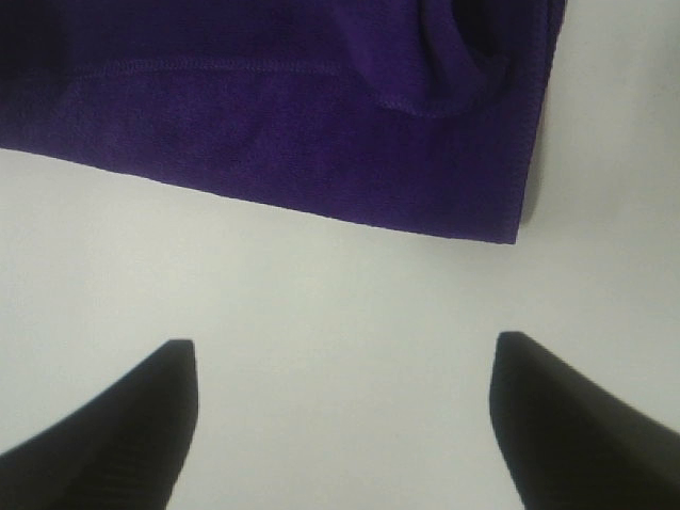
am i right that pixel (x=2, y=377) is further from camera than the stitched hem shows at (x=266, y=117)
(yes/no)
yes
What depth does the camera see pixel (x=679, y=267) at?
21.5 cm
I'm trying to figure out if pixel (x=71, y=141) or pixel (x=479, y=63) is closer to the camera. Which?
pixel (x=479, y=63)
If I'm looking through this camera, how far away is pixel (x=68, y=73)?
26.4 cm
Quick one: depth of pixel (x=154, y=337)?
29.5 cm
At what distance from the camera does pixel (x=214, y=364) appear?
28.9 cm
